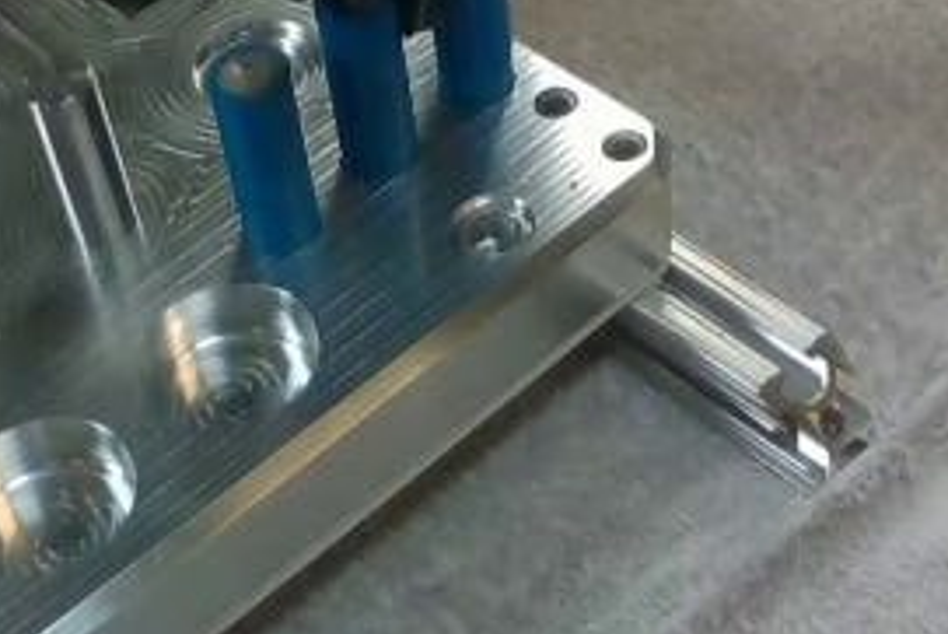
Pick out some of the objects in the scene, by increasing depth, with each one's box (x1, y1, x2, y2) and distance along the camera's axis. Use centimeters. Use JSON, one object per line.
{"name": "blue cylindrical peg", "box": [206, 42, 322, 259], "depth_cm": 43.3}
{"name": "silver metal peg", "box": [28, 70, 143, 280], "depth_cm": 45.1}

